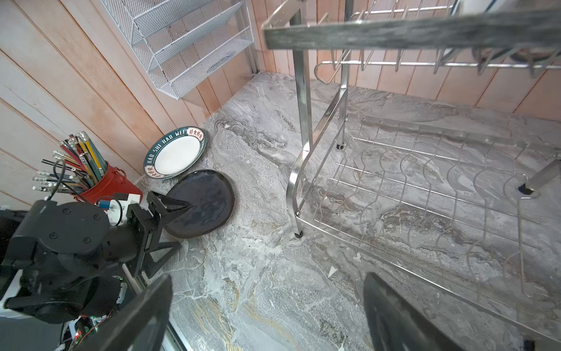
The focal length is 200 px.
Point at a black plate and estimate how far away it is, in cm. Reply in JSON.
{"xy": [205, 189], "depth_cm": 48.6}
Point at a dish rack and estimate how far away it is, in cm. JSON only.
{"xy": [429, 198], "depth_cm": 35.9}
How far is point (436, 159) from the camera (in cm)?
40.1
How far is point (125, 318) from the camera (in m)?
0.062
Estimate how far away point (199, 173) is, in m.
0.516
